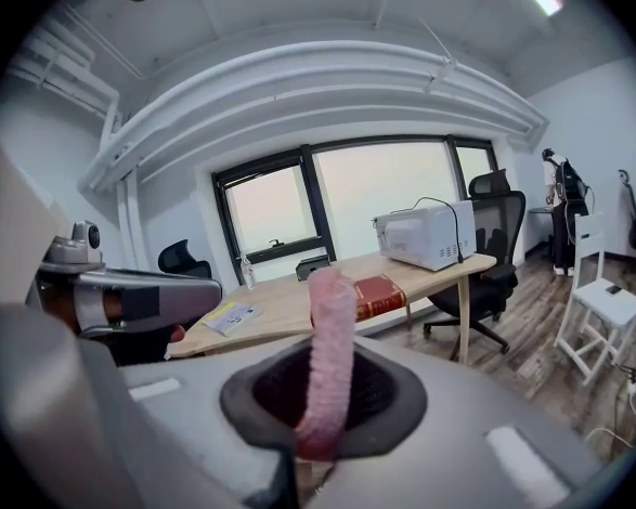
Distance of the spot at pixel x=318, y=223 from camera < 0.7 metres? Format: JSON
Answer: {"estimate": false}
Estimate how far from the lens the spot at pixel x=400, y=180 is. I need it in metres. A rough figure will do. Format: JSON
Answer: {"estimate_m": 1.51}
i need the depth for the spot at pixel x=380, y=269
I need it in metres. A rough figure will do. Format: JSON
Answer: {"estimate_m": 0.79}
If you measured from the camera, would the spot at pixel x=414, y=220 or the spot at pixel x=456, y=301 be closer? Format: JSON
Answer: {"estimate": "spot at pixel x=414, y=220"}
